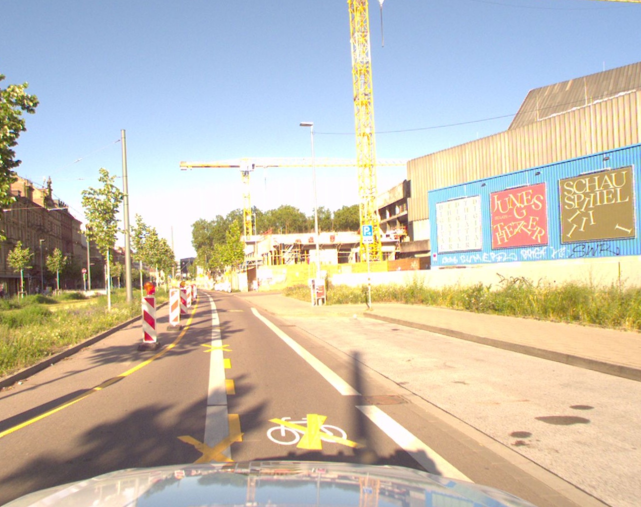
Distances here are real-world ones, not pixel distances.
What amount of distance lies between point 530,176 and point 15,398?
37870mm

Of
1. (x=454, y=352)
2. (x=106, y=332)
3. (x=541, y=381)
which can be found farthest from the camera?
(x=106, y=332)

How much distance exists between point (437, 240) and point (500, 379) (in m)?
38.4

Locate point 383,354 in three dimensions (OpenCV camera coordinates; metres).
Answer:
(1.13, 1.92, 9.47)

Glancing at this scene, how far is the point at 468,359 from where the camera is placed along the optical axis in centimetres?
861

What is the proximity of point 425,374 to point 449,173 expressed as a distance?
6374 cm

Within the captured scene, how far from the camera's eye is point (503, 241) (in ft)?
129

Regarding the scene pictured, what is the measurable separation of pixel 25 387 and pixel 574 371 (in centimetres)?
784

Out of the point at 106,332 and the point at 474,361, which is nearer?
the point at 474,361

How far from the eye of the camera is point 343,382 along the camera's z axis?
7167mm

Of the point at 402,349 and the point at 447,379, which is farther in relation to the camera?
the point at 402,349

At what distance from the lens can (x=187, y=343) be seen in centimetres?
1127

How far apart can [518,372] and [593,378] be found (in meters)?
0.89

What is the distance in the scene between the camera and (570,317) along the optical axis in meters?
12.0

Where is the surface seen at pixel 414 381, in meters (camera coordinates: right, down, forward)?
(1.31, 1.84, 7.22)

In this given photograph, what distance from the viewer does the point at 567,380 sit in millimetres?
6798

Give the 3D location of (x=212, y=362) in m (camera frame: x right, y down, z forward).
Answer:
(-2.04, 2.00, 8.71)

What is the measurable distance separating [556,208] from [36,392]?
36444 mm

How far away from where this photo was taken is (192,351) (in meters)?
9.99

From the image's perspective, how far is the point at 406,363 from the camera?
846cm

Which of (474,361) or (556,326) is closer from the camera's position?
(474,361)

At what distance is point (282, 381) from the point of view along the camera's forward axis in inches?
284

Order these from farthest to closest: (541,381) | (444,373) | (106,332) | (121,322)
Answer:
(121,322) > (106,332) > (444,373) > (541,381)
